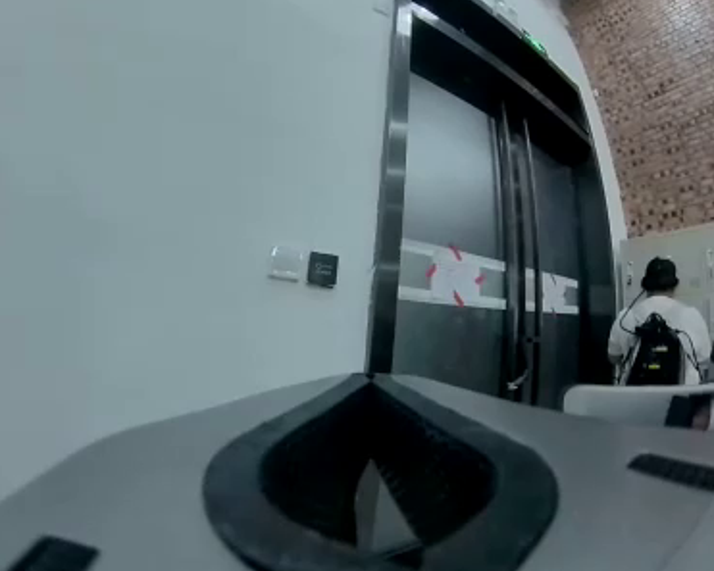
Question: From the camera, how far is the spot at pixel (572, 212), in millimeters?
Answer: 1824 millimeters

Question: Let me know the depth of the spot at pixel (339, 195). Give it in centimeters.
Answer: 83.1 centimeters

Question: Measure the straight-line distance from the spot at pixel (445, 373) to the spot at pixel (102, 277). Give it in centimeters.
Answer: 120.4 centimeters

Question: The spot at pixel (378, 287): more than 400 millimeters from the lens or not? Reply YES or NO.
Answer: YES

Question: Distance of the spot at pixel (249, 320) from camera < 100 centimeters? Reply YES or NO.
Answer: YES

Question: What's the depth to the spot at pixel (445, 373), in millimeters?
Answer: 1183 millimeters

